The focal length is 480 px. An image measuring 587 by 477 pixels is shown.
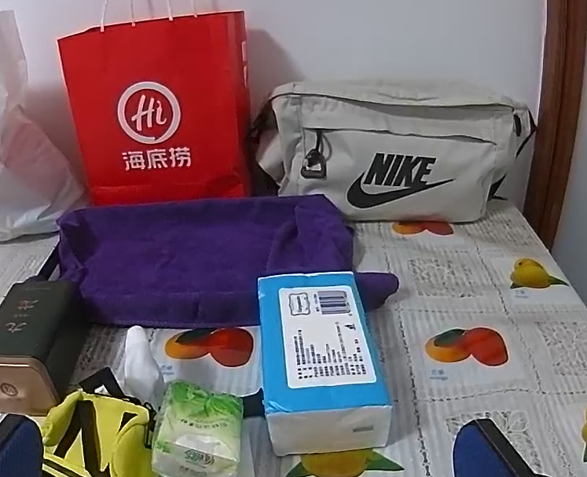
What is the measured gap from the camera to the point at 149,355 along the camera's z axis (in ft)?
1.162

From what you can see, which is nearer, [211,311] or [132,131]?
[211,311]

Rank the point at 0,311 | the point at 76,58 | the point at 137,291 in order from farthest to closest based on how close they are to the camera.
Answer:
1. the point at 76,58
2. the point at 137,291
3. the point at 0,311

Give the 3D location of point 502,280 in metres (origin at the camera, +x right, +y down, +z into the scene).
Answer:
(0.248, 0.045, 0.535)

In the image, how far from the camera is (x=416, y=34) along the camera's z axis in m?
0.675

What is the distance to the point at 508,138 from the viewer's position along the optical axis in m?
0.622

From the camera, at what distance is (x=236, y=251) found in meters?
0.580

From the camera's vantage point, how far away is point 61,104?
70.0 centimetres

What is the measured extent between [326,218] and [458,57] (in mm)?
358

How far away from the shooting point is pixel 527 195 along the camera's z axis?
0.800m

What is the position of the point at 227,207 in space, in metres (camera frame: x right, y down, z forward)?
(-0.086, -0.041, 0.629)

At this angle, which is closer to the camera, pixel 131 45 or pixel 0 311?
pixel 0 311

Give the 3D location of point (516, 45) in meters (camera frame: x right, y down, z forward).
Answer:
(0.362, -0.315, 0.679)

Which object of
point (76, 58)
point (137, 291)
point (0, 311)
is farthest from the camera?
point (76, 58)

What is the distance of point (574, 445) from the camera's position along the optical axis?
32.9 cm

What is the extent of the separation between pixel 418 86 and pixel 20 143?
21.42 inches

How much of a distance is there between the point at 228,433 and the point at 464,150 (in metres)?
0.482

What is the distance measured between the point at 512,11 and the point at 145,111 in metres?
0.576

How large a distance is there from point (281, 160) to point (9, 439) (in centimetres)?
59.2

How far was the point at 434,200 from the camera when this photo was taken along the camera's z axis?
62.9 centimetres

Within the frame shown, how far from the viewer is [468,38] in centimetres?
67.6

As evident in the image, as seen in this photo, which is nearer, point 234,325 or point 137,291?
point 234,325

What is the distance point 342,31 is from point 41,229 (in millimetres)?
523
